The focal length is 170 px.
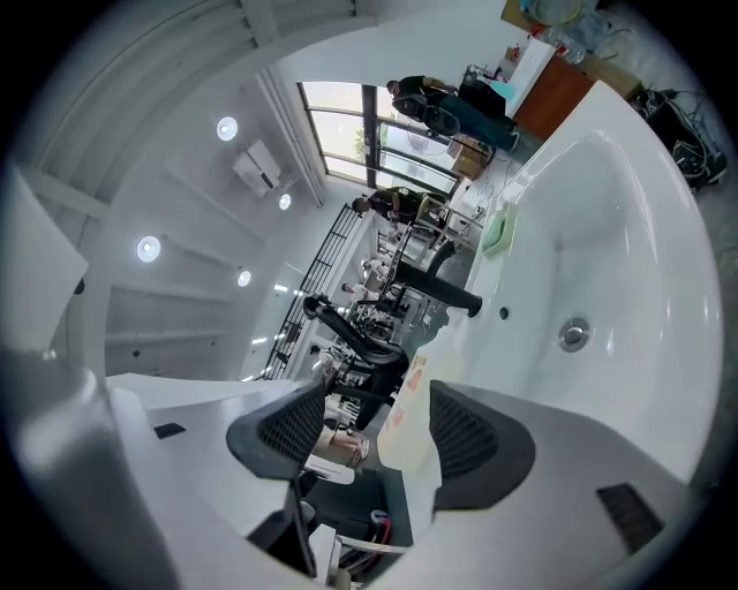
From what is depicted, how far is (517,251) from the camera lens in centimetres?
28.4

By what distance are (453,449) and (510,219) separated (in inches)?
17.45

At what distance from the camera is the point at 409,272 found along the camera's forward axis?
321 millimetres

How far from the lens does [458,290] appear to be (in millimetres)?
316

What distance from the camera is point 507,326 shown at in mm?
251

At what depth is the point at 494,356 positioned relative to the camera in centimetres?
25.0

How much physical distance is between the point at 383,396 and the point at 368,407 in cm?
14.0

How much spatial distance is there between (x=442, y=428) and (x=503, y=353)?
0.812 ft

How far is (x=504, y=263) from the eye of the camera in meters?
0.313

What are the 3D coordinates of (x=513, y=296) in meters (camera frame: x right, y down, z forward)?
(0.251, 0.002, 0.260)

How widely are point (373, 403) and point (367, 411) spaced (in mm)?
82

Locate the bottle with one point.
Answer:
(406,423)

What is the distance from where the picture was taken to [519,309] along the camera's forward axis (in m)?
0.245

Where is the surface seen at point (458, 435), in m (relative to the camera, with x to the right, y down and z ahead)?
(0.040, 0.065, 0.063)

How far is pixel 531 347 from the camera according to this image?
8.15 inches
